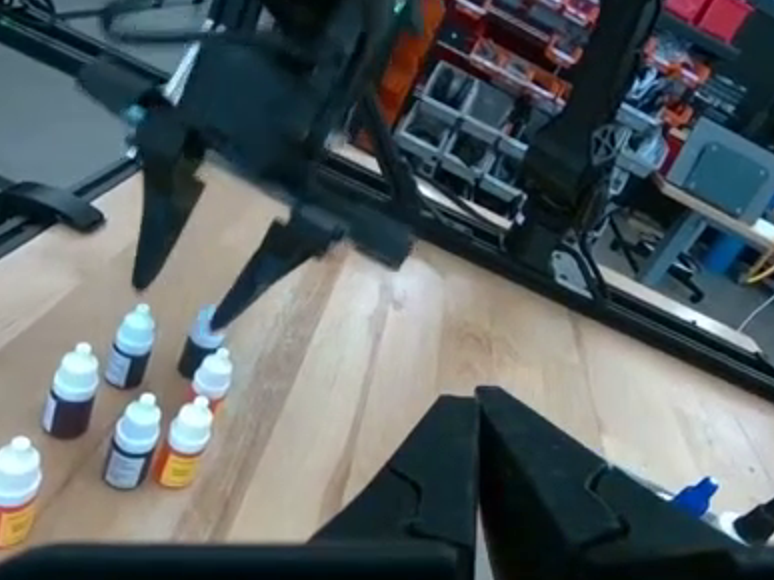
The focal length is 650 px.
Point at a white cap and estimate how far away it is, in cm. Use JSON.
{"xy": [15, 475], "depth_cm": 22.8}
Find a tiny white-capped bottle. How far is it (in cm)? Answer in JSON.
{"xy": [135, 443], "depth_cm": 27.3}
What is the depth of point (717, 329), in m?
0.813
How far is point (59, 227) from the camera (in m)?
0.421
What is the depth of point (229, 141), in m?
0.277
